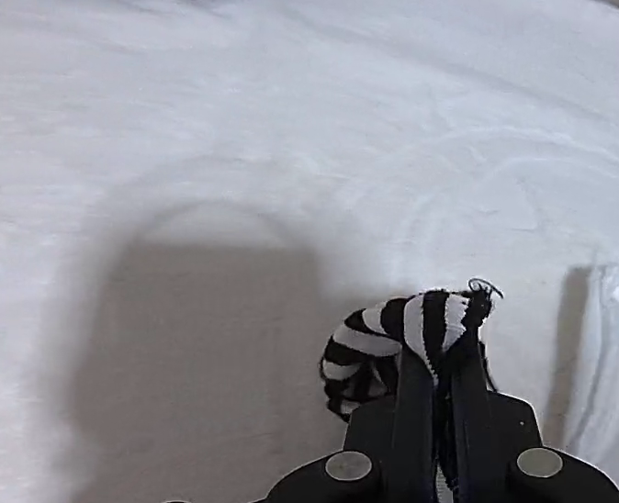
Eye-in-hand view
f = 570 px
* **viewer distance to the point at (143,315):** 19.5cm
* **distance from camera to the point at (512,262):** 22.8cm
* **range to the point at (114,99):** 26.5cm
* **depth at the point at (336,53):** 31.0cm
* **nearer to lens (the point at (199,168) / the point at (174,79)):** The point at (199,168)
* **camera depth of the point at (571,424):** 18.2cm
